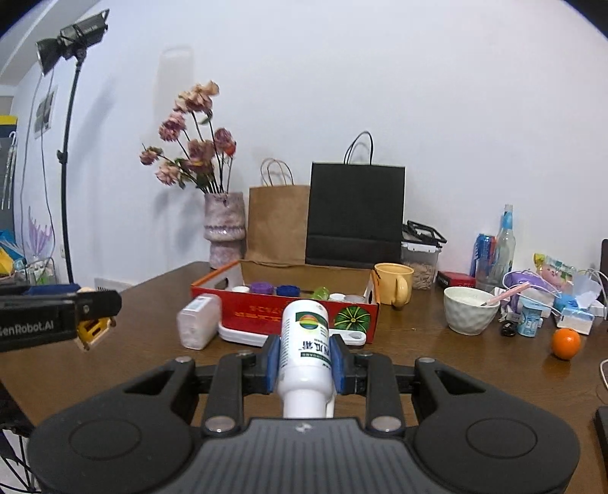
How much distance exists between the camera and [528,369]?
1.110ft

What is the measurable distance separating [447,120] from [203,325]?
84.4 centimetres

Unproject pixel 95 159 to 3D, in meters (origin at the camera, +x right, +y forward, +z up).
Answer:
(-1.063, 1.056, 0.585)

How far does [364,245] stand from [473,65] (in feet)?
2.362

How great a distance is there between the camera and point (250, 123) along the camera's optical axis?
840mm

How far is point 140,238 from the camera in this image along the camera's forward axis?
1.082 metres

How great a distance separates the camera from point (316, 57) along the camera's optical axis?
0.727 meters

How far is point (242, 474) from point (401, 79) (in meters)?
0.955

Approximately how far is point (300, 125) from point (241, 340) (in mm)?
690

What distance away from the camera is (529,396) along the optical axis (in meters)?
0.276

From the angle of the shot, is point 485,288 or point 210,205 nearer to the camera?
point 485,288

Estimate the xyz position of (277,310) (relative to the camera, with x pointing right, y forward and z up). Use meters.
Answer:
(-0.046, 0.464, -0.059)

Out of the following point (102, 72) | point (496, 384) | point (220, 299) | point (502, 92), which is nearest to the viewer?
point (496, 384)

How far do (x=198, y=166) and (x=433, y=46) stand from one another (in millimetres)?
837

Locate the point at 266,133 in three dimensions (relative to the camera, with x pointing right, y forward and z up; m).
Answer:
(-0.128, 0.838, 0.460)

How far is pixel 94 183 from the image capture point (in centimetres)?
109.3

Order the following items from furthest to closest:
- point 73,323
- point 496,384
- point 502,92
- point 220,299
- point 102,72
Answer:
point 102,72
point 502,92
point 220,299
point 496,384
point 73,323

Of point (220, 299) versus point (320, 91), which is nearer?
point (220, 299)

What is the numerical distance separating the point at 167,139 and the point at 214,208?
28.6 centimetres

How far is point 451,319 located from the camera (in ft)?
1.595

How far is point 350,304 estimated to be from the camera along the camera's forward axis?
17.24 inches

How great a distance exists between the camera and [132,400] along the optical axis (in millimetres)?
58
